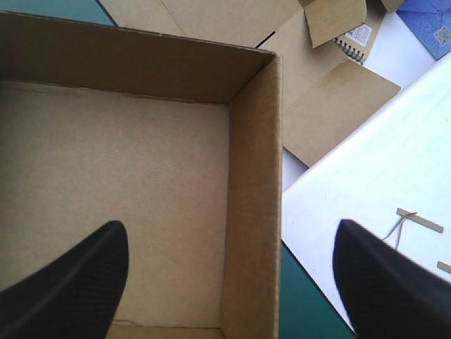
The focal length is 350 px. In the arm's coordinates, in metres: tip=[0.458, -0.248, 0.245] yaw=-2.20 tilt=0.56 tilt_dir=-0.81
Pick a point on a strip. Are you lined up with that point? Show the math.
Strip: at (402, 212)
Spot straight below the gripper: (201, 229)
Gap right in the picture ≈ 0.199 m
Gap up in the picture ≈ 0.020 m
Picture right, in the arm's axes = (cos(yaw), sin(yaw)) = (cos(-2.20), sin(-2.20)) = (-0.589, -0.808)
Picture up, in the arm's axes = (-sin(yaw), cos(yaw)) = (0.808, -0.589)
Move = gap right × picture right + gap up × picture up = 0.199 × (-0.589, -0.808) + 0.020 × (0.808, -0.589) = (-0.101, -0.173) m
Target = tip + move = (0.458, -0.248) + (-0.101, -0.173) = (0.357, -0.421) m
Distance to move = √((-0.101)² + (-0.173)²) = 0.200 m
Lined up (within 0.02 m)? 0.200 ≥ 0.02, so no
